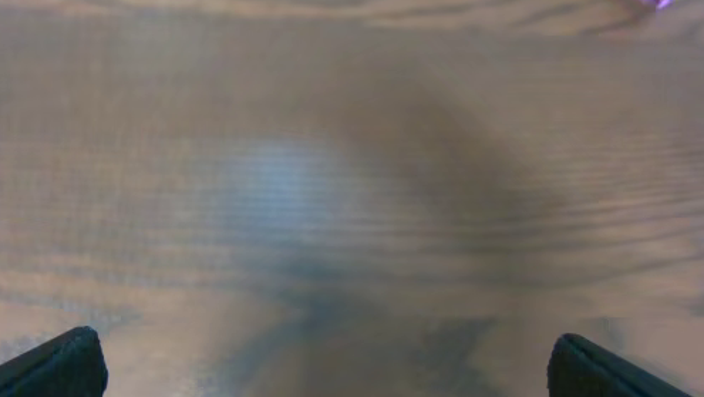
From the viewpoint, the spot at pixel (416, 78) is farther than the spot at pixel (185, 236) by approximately 0.059 m.
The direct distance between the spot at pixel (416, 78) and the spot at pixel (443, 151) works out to 0.050 m.
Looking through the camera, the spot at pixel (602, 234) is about 0.235 m away.
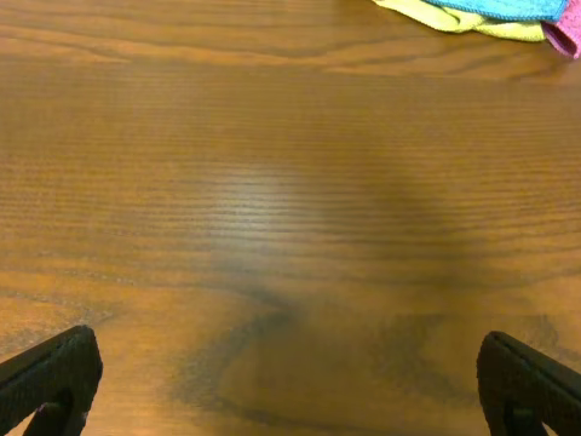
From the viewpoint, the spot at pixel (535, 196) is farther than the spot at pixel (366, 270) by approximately 0.033 m.
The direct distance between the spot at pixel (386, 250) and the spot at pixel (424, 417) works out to 0.081 m.
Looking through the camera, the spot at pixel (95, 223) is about 0.207 m away.
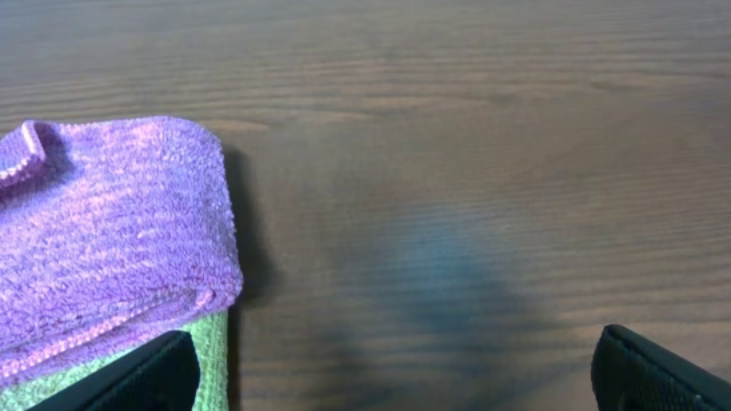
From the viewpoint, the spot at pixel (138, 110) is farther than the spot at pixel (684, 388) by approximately 0.261 m.
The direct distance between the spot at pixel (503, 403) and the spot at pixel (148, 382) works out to 0.156 m.
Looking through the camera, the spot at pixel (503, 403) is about 0.188 m away.
